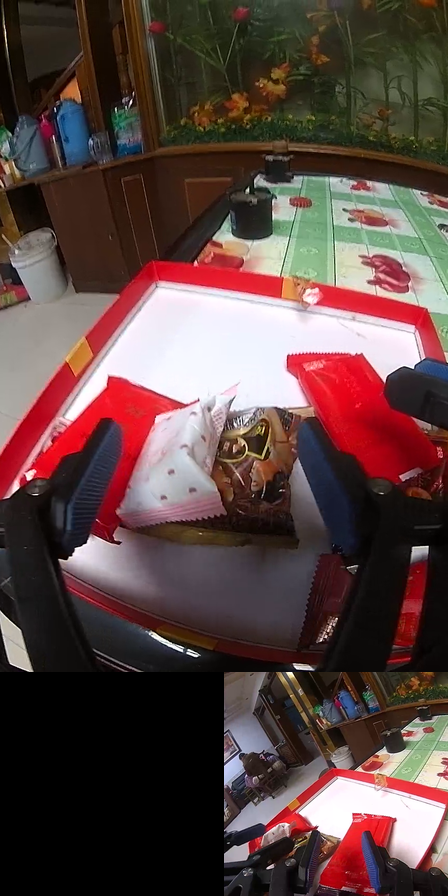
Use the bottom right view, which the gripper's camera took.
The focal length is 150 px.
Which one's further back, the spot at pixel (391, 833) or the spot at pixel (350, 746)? The spot at pixel (350, 746)
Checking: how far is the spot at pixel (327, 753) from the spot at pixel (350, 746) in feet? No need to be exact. 2 feet
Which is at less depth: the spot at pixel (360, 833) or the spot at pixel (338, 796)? The spot at pixel (360, 833)
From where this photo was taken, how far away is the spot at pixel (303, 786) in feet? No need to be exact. 9 feet
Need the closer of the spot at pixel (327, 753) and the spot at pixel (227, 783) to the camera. The spot at pixel (327, 753)
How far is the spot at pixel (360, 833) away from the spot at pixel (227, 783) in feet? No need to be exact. 16 feet
